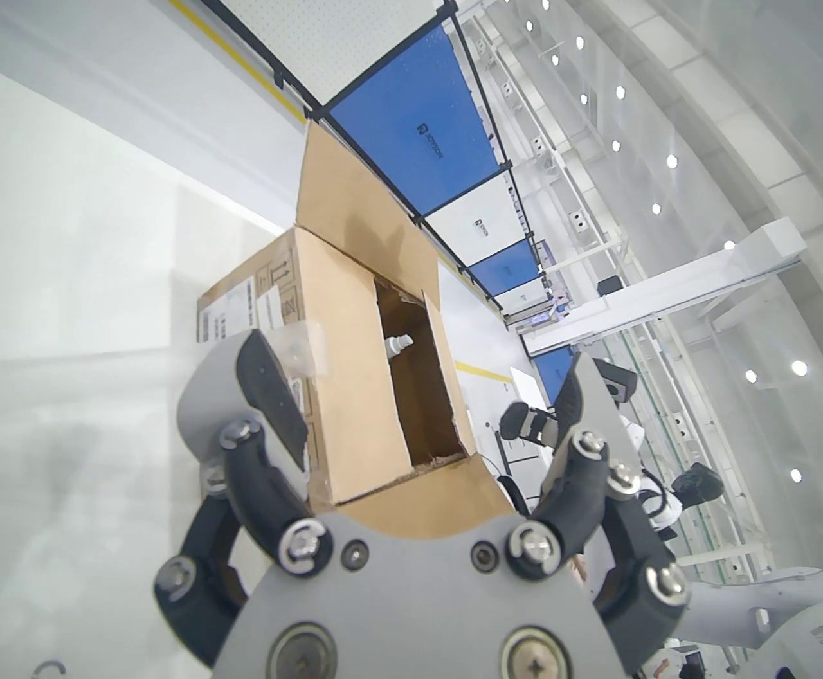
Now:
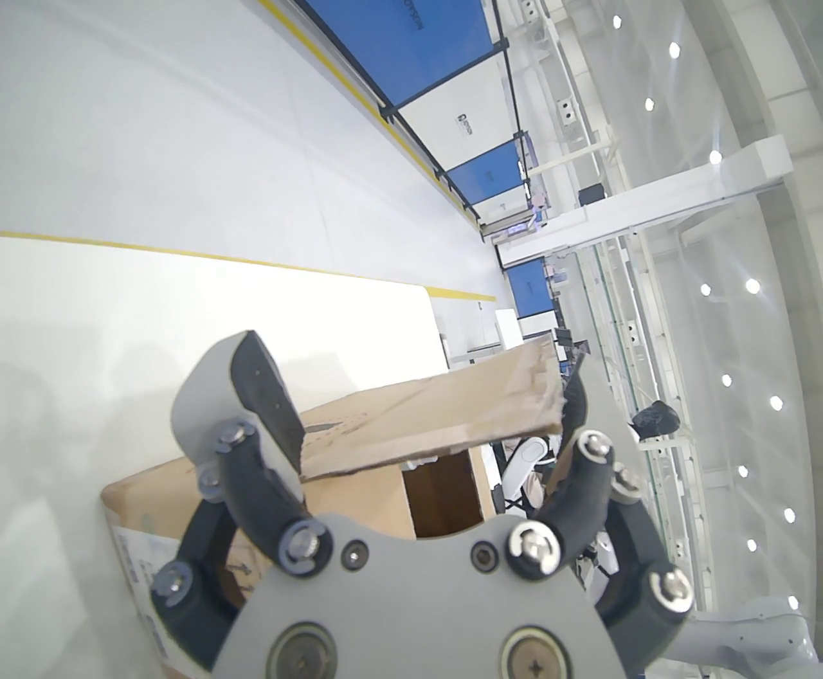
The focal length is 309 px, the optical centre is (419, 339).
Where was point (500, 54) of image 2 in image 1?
[506, 172]
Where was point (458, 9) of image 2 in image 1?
[473, 145]
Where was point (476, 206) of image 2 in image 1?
[497, 297]
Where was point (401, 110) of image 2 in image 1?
[427, 218]
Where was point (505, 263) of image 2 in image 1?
[531, 352]
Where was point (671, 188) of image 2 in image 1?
[689, 277]
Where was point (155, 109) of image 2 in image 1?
[247, 203]
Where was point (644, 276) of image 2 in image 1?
[679, 362]
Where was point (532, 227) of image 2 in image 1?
[554, 317]
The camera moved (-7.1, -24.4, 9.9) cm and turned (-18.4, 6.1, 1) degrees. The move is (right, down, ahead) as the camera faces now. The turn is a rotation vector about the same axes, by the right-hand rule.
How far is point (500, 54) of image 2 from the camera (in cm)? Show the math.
Match in image 1: (506, 172)
Lens distortion: too large to triangulate
Depth by eye ≈ 233.0 cm
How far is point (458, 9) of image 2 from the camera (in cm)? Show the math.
Match in image 1: (473, 145)
Lens distortion: too large to triangulate
Depth by eye ≈ 186.6 cm
